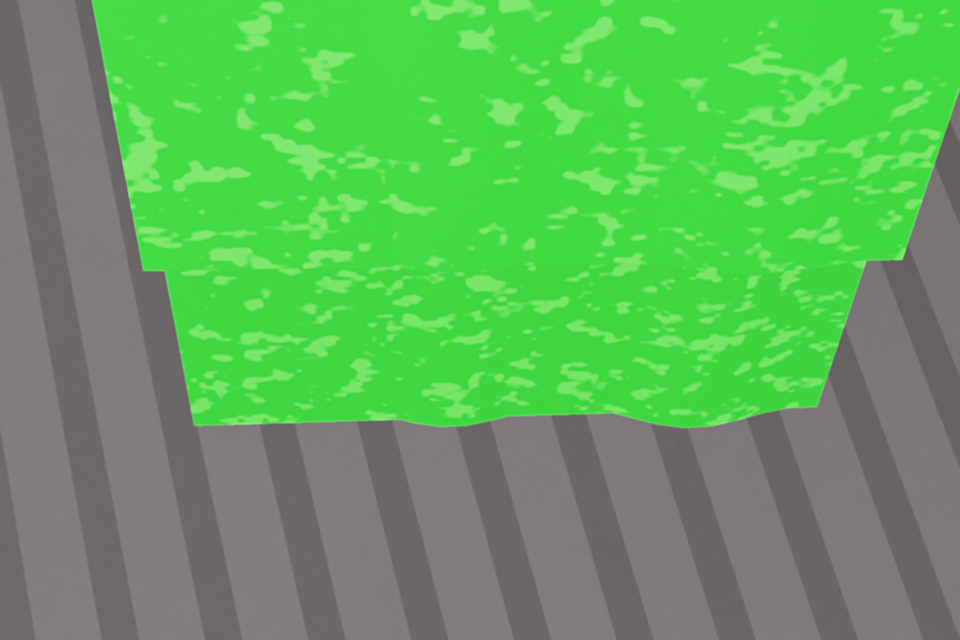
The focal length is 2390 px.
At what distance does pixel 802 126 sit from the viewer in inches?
18.37

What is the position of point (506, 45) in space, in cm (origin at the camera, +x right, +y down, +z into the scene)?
(0.5, -5.1, 44.4)

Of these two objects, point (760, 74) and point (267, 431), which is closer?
point (760, 74)

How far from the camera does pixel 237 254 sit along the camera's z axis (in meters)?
0.51

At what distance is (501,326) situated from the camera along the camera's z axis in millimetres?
580

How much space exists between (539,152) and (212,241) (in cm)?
7.5

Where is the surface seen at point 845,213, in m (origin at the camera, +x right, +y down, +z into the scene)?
(0.076, -0.022, 0.497)

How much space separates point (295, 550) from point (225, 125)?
33.8cm

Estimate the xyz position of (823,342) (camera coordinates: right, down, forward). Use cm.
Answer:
(8.6, 0.6, 59.5)

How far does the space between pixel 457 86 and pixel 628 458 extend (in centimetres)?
36.4

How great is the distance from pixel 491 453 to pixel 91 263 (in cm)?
15.8

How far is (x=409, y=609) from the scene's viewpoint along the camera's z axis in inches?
30.47

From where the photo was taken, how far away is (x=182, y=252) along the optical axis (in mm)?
505

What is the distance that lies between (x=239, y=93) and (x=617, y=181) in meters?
0.08

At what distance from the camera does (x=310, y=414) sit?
619 mm

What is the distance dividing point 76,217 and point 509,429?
0.569ft

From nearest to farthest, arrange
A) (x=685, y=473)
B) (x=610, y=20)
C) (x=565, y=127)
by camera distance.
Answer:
(x=610, y=20)
(x=565, y=127)
(x=685, y=473)

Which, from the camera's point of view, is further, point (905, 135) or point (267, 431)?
point (267, 431)

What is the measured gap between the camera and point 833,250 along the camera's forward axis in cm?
50.9

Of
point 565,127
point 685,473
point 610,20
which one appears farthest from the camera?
point 685,473

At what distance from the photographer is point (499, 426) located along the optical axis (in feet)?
2.65

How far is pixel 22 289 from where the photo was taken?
82.9 centimetres
